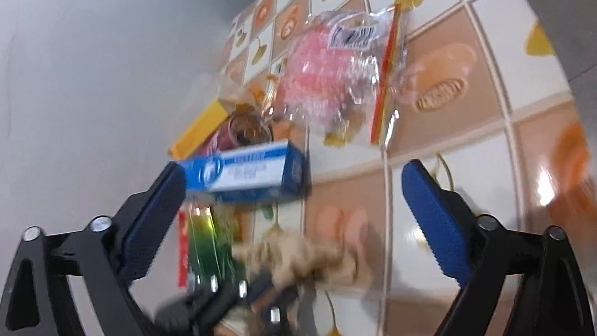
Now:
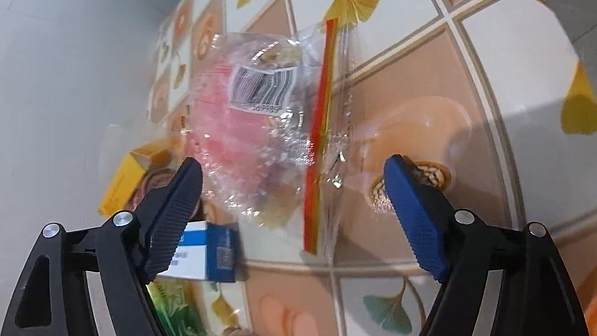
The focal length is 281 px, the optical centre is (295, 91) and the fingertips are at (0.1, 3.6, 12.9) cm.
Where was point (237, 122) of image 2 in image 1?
[332, 58]
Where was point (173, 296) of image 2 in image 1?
[225, 230]
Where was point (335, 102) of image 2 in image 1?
[398, 51]
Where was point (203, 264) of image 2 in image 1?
[281, 171]
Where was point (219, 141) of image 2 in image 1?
[314, 74]
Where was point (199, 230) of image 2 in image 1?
[281, 148]
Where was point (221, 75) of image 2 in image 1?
[320, 33]
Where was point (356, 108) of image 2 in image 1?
[409, 56]
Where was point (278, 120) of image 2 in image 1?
[361, 56]
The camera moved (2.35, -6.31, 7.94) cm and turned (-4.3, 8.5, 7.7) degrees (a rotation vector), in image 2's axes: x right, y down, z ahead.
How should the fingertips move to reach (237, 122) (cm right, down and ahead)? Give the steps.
Match in image 1: (332, 58)
Lens distortion: small
With the camera's turn undone = (332, 58) rotated by (4.3, -8.5, -7.7) degrees = (284, 35)
Parallax in y = 35 - 122 = -87 px
Pixels from centre = 35 - 91 = -56 px
Depth = (focal length * move down - pixels from centre * move ahead) / parallax = (281 * (-6.31) - (-56) * 7.94) / (-87) = (-1773.11 - (-444.64)) / (-87) = -1328.47 / (-87) = 15.3 cm
Right of the camera = (x - centre x) * depth / focal length = (237 - 295) * 15.3 / 281 = -3.2 cm
Down from the camera = (y - centre y) * depth / focal length = (122 - 91) * 15.3 / 281 = 1.7 cm
From the fingertips = (right, down, depth) - fingertips = (-3.2, 1.7, 15.3) - (0.1, 3.6, 12.9) = (-3.3, -1.9, 2.4) cm
Between the fingers? no
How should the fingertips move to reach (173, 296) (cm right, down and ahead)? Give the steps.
Match in image 1: (225, 230)
Lens distortion: too large to triangulate
Depth: about 22.3 cm
Right of the camera: about -13.2 cm
Down from the camera: about 22.3 cm
From the fingertips = (right, down, depth) - fingertips = (-13.2, 22.3, 22.3) - (0.1, 3.6, 12.9) = (-13.3, 18.7, 9.4) cm
Between the fingers? no
